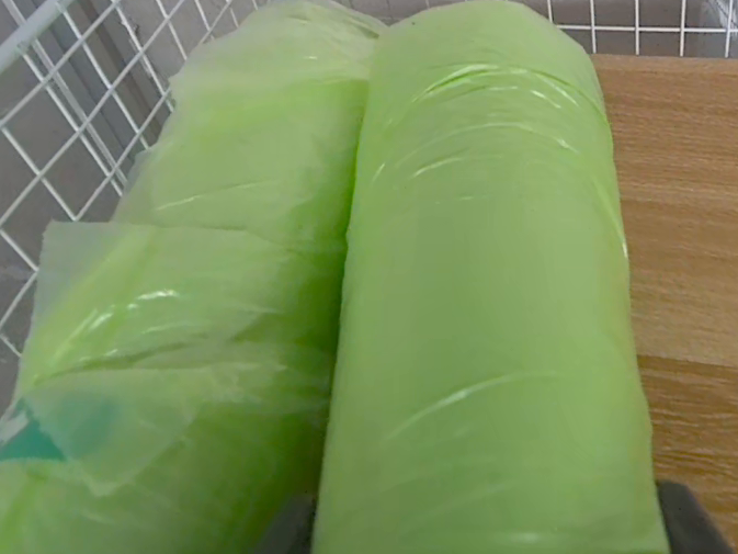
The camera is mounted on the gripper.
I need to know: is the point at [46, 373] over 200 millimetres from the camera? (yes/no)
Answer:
no
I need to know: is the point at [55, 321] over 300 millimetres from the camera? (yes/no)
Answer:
no
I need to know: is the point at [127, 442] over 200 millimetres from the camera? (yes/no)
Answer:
no
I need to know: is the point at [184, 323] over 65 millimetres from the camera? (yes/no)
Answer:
yes
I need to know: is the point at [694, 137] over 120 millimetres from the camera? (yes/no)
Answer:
yes
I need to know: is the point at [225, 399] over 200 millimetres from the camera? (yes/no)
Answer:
no
